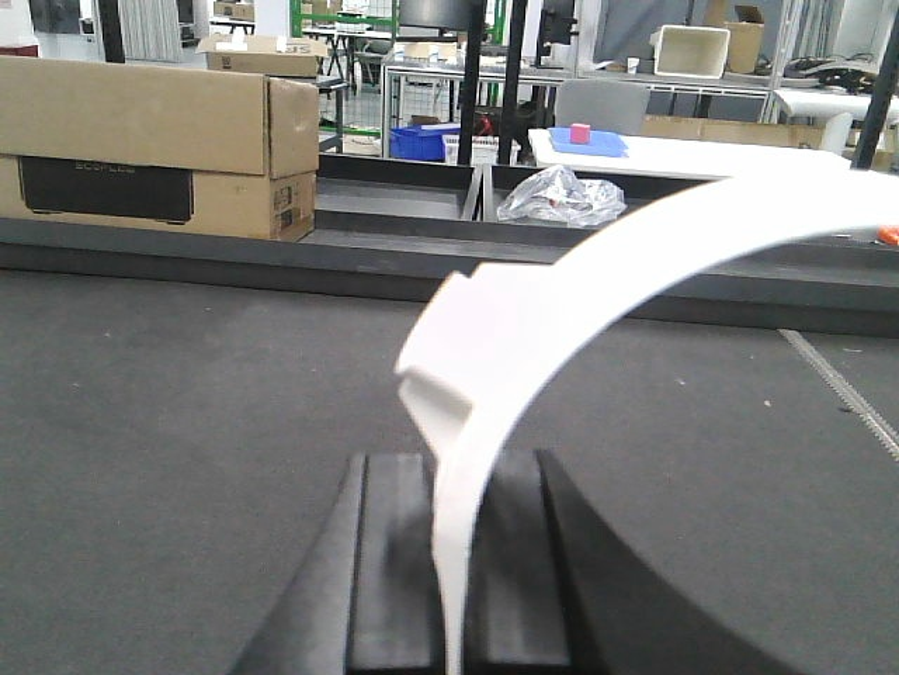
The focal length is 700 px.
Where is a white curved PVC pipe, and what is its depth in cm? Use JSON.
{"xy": [497, 331], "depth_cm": 9.4}
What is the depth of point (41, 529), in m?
0.571
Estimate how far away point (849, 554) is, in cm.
58.9
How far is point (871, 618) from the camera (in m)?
0.529
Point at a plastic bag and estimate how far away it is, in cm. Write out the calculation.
Pixel: (554, 196)
Endpoints: (513, 190), (624, 201)
Apparent size = sqrt((624 - 513)^2 + (201 - 190)^2) = 112 px
Physical size ≈ 26.3 cm
Distance from the camera = focal length * physical size / apparent size = 700 * 26.3 / 112 = 164.4 cm
